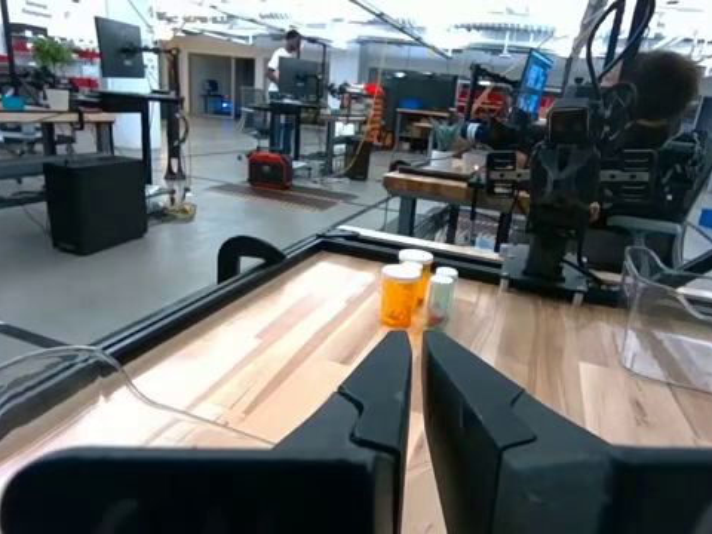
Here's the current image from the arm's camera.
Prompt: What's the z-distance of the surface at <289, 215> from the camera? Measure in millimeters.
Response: 4417 millimetres

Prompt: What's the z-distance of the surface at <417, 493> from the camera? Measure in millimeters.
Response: 329 millimetres

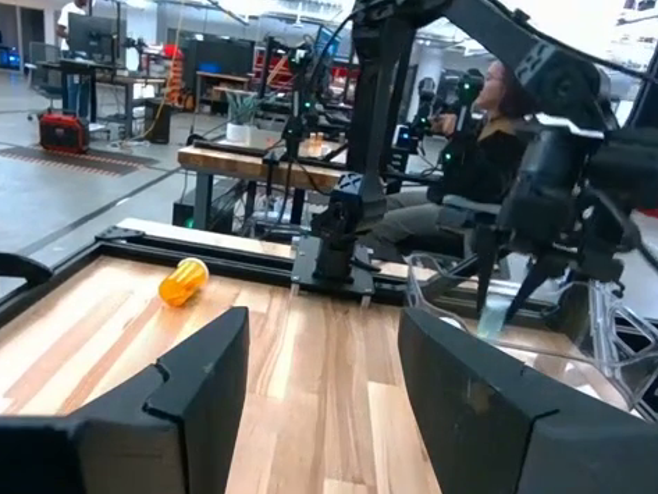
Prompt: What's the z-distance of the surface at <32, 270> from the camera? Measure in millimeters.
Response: 533 millimetres

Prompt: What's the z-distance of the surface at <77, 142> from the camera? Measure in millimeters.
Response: 4631 millimetres

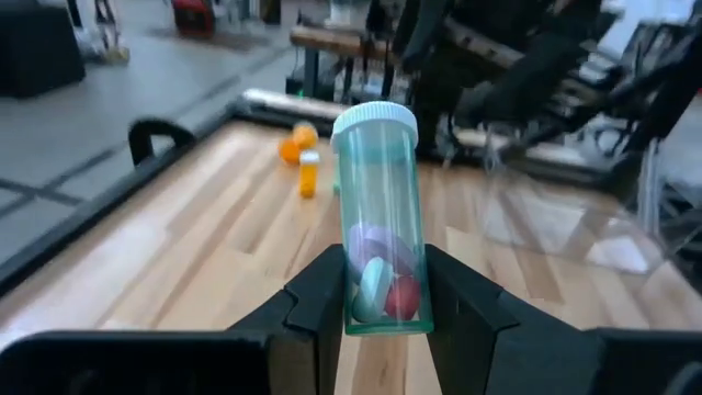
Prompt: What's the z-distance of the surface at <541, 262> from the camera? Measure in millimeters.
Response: 458 millimetres

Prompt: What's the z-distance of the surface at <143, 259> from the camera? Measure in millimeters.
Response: 377 millimetres

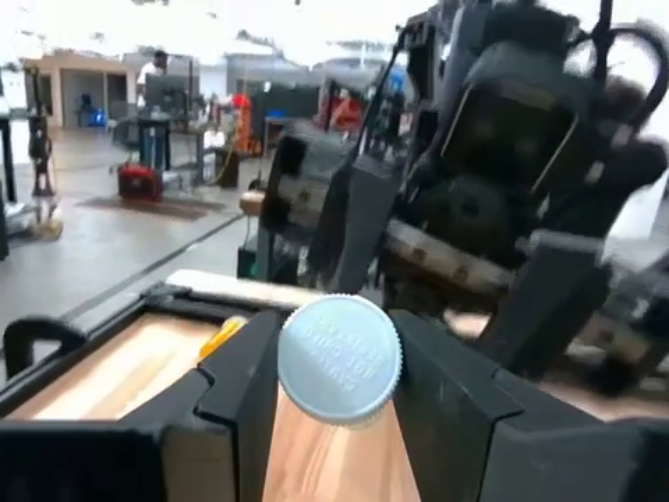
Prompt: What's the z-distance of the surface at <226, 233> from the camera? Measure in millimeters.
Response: 4029 millimetres

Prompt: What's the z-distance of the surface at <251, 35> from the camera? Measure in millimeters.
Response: 4797 millimetres

